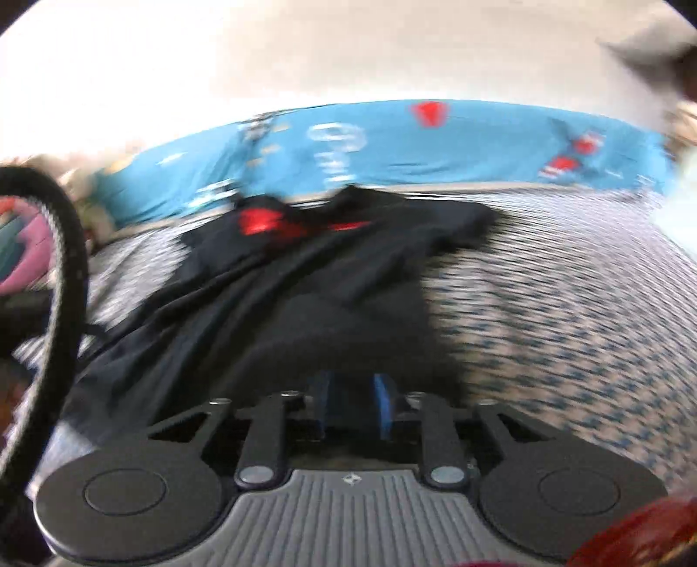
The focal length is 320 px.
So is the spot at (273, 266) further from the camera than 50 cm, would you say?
No.
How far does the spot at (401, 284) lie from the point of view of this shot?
29.3 cm.
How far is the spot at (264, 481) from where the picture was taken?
5.4 cm.
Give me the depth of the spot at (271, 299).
27.9 cm.
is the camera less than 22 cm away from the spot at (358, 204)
No.
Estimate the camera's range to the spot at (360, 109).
48.9 cm.
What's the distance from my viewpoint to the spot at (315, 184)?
53.4 cm.
